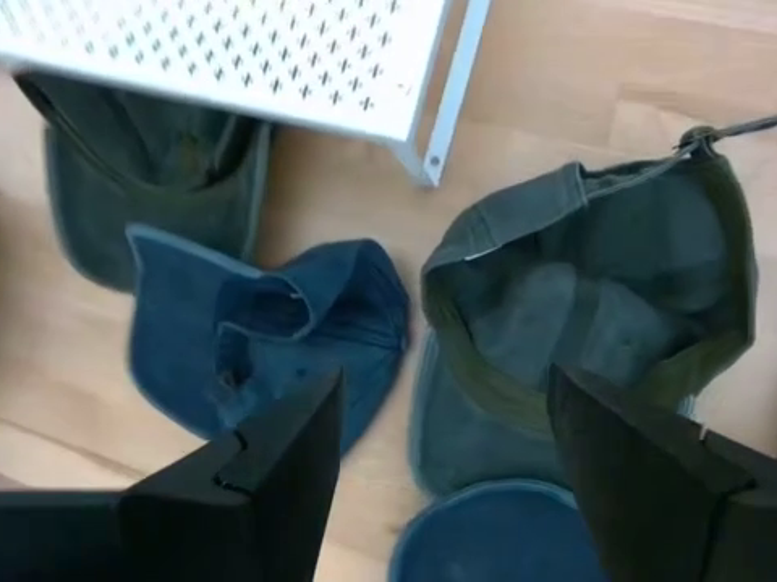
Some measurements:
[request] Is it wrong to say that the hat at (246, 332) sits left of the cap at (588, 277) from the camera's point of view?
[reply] no
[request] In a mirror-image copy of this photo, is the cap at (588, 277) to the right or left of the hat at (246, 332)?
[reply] left
